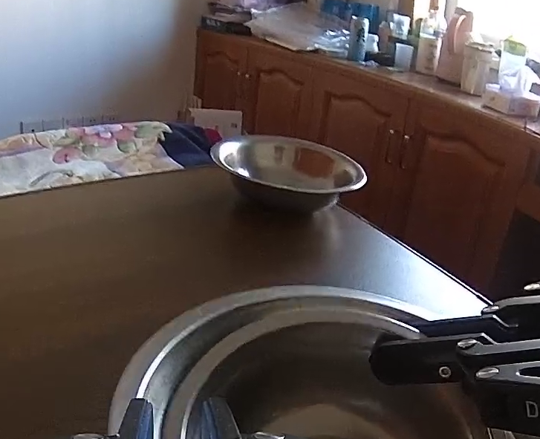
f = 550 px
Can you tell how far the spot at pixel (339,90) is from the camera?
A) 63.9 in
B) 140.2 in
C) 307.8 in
A
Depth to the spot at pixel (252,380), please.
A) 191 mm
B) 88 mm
A
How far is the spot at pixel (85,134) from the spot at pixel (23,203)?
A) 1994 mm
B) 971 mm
B
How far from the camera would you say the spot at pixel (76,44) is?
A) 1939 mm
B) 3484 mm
A
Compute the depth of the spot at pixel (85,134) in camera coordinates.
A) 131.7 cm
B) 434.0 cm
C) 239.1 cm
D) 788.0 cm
A
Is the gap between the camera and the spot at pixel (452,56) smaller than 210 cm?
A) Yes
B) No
A
